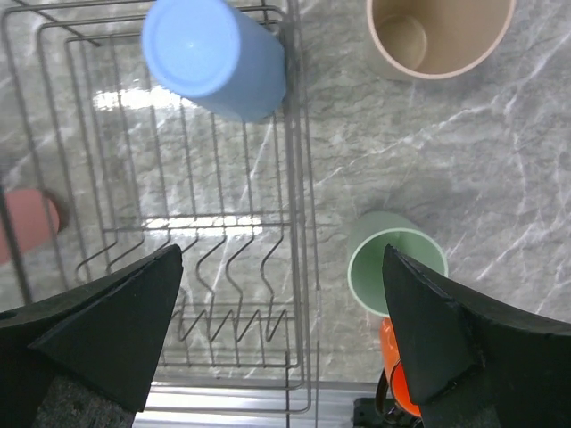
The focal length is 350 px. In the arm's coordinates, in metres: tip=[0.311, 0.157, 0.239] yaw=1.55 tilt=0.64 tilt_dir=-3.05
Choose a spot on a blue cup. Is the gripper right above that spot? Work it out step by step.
Blue cup: at (207, 51)
Where the gripper would land: (308, 178)
Offset right in the picture: about -0.051 m
Offset up in the picture: about 0.095 m
Picture right, in the arm's axes = (cos(yaw), sin(yaw)) = (cos(1.55), sin(1.55)) = (0.021, 1.000)
Picture up, in the arm's axes = (-sin(yaw), cos(yaw)) = (-1.000, 0.021)
Move = offset right * picture right + offset up * picture up = -0.051 * (0.021, 1.000) + 0.095 * (-1.000, 0.021) = (-0.096, -0.049) m
Target = tip + move = (0.311, 0.157) + (-0.096, -0.049) = (0.215, 0.108) m
Length of the move = sqrt((-0.096)^2 + (-0.049)^2) = 0.108 m
Lined up (within 0.02 m)? 0.108 >= 0.02, so no
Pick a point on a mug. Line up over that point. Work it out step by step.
Mug: at (419, 39)
Where the gripper would land: (308, 178)
Offset right in the picture: about 0.103 m
Offset up in the picture: about 0.133 m
Picture right, in the arm's axes = (cos(yaw), sin(yaw)) = (cos(1.55), sin(1.55)) = (0.021, 1.000)
Picture up, in the arm's axes = (-sin(yaw), cos(yaw)) = (-1.000, 0.021)
Move = offset right * picture right + offset up * picture up = 0.103 * (0.021, 1.000) + 0.133 * (-1.000, 0.021) = (-0.131, 0.106) m
Target = tip + move = (0.311, 0.157) + (-0.131, 0.106) = (0.180, 0.263) m
Length of the move = sqrt((-0.131)^2 + 0.106^2) = 0.169 m
Lined up already (within 0.02 m)? 0.169 >= 0.02, so no
